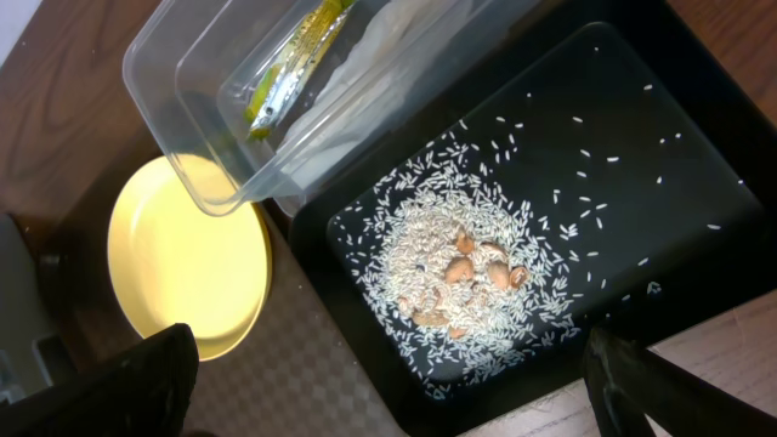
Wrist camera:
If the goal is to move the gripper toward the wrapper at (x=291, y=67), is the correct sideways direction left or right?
left
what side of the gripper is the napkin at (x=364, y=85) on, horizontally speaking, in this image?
left
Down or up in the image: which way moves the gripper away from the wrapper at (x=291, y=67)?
down
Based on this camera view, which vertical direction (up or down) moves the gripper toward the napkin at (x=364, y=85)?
up
